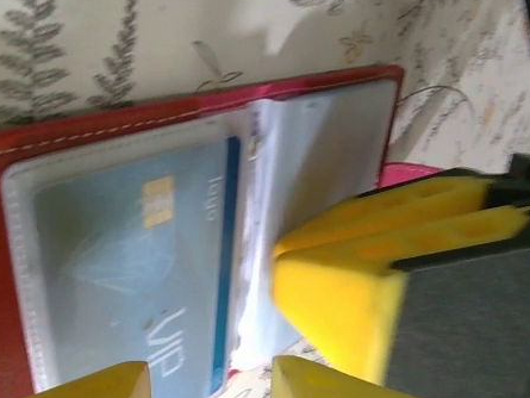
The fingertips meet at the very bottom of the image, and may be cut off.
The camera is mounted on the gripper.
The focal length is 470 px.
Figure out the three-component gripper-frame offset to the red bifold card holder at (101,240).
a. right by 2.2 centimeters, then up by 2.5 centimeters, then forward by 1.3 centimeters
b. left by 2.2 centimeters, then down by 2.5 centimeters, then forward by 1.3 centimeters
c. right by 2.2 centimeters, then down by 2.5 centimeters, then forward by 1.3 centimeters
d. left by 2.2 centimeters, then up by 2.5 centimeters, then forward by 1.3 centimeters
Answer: d. left by 2.2 centimeters, then up by 2.5 centimeters, then forward by 1.3 centimeters
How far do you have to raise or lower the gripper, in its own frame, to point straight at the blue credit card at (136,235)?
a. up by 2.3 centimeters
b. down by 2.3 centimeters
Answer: a. up by 2.3 centimeters
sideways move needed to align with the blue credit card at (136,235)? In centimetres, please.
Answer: Left by 1.6 centimeters.
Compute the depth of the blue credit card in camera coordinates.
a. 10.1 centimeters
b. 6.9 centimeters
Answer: a. 10.1 centimeters
